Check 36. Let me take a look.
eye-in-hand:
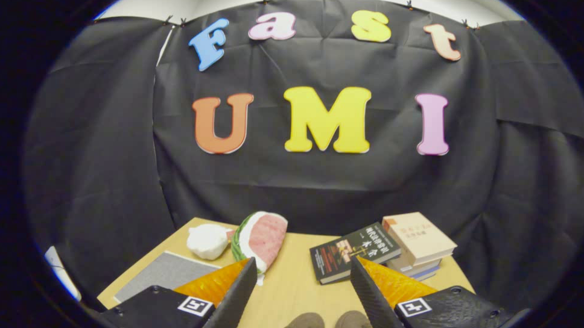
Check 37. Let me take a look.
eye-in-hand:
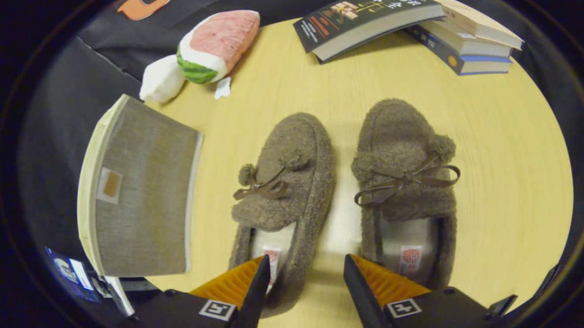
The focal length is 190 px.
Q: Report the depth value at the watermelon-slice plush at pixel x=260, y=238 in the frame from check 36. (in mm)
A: The camera is 546 mm from the watermelon-slice plush at pixel x=260, y=238 in the frame from check 36.
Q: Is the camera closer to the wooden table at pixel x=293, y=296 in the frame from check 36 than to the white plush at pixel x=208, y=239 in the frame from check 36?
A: Yes.
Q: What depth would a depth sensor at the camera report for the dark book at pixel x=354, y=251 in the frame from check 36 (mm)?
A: 493 mm from the camera.
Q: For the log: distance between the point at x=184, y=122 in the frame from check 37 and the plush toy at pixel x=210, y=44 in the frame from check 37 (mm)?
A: That's roughly 200 mm.
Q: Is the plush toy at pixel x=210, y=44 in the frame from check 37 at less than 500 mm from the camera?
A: Yes.
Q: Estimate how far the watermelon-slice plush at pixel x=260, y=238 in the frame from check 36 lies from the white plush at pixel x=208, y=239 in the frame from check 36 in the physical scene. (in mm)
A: It's about 183 mm.
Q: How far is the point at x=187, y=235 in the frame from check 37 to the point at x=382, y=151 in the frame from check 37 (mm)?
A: ~310 mm
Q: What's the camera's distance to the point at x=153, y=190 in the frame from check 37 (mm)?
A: I'd estimate 218 mm.
